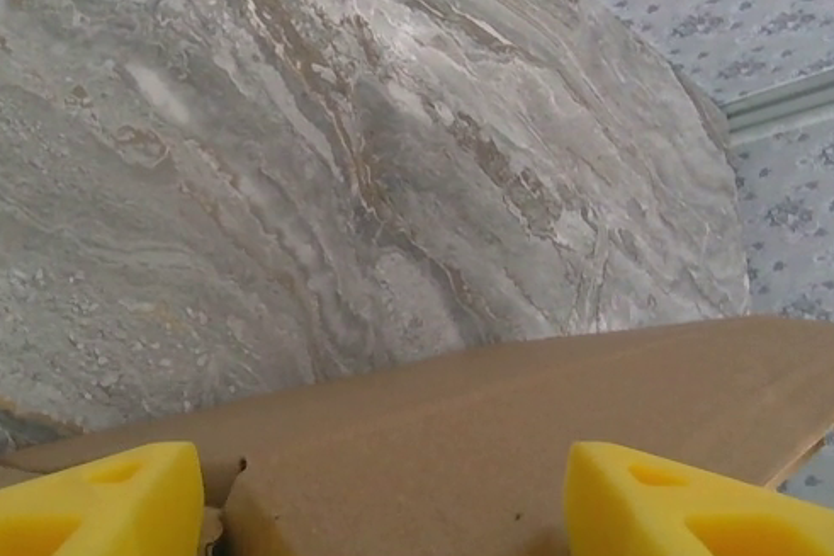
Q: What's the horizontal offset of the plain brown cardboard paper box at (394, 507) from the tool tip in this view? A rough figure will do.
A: 2 mm to the right
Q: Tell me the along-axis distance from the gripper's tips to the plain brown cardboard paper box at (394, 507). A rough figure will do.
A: Around 5 mm
